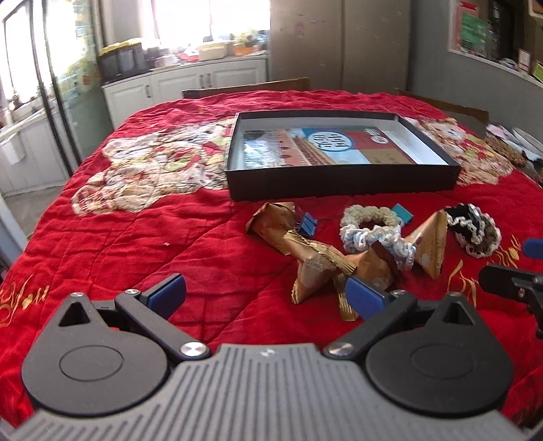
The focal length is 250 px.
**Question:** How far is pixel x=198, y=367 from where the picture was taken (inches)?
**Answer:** Roughly 2.0 in.

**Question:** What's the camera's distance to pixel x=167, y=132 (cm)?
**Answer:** Roughly 48.9 cm from the viewpoint.

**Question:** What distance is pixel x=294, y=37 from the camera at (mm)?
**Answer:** 1197 mm, roughly.

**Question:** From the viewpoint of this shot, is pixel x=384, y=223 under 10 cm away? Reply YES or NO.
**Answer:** NO

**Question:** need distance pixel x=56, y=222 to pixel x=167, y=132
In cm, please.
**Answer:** Approximately 30.1 cm.

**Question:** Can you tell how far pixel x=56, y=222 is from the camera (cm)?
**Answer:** Approximately 27.5 cm.

